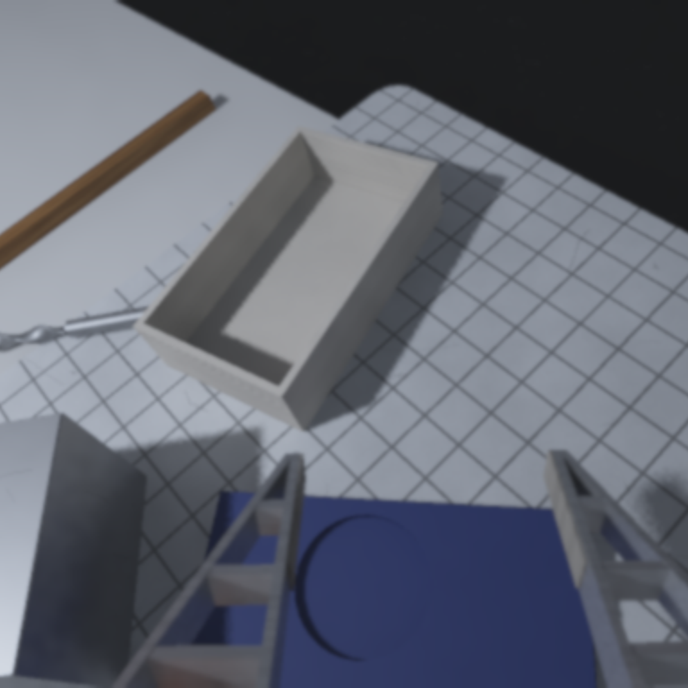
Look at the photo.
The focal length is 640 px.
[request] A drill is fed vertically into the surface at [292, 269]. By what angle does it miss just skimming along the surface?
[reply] 90°.
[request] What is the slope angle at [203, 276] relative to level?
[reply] 90°.
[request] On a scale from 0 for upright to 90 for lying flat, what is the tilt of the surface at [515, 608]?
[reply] 90°.
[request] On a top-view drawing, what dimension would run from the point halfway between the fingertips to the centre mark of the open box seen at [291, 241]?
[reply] 0.133 m.
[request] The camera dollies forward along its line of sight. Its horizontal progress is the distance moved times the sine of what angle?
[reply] 34°.
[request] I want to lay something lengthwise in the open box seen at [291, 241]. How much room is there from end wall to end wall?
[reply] 0.117 m.
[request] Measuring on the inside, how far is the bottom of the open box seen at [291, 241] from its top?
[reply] 0.029 m.
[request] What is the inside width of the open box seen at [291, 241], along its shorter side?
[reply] 0.068 m.
